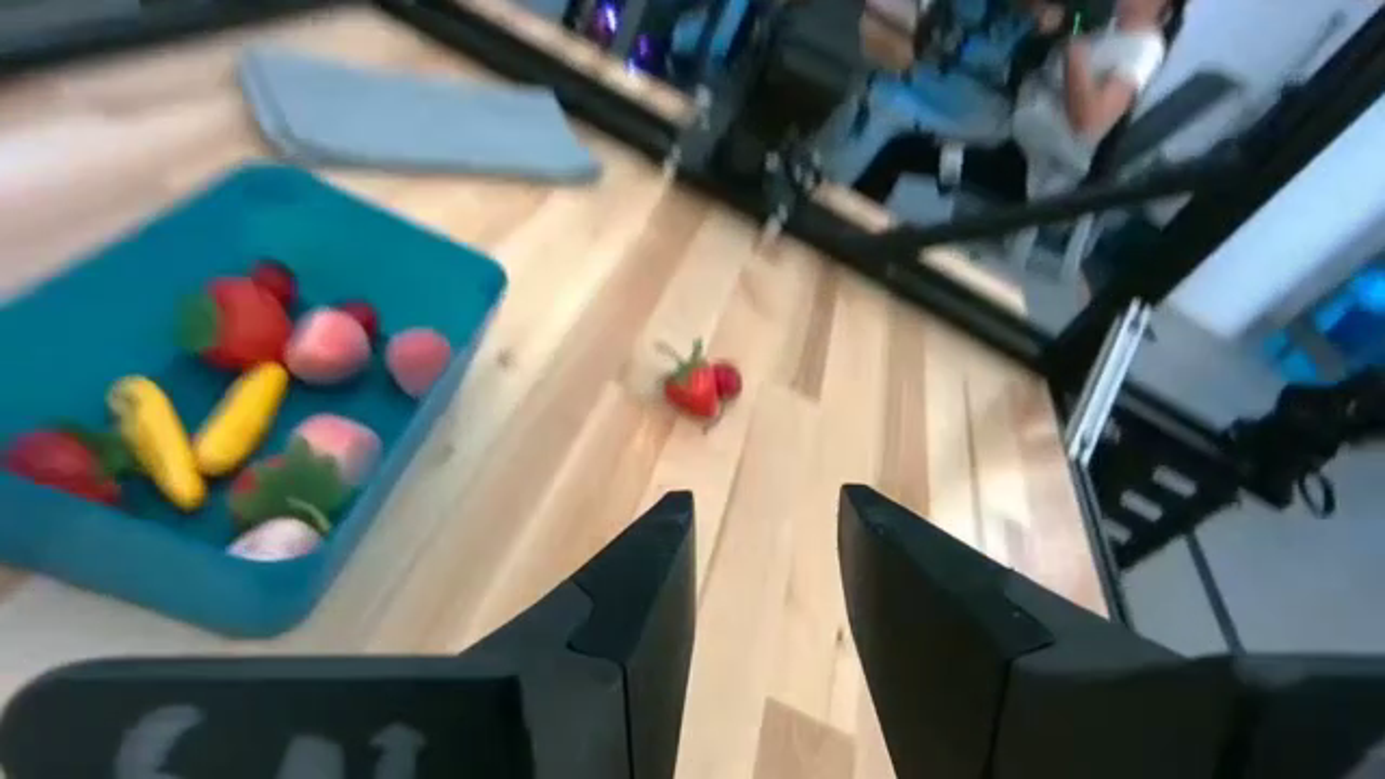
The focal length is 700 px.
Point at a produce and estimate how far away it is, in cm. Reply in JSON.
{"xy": [232, 431], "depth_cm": 27.7}
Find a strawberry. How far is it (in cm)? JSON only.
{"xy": [239, 327], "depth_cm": 29.5}
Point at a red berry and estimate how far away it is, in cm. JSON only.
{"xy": [723, 371], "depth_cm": 44.0}
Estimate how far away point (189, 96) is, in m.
0.431
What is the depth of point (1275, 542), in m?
2.652
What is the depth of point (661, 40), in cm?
232.6
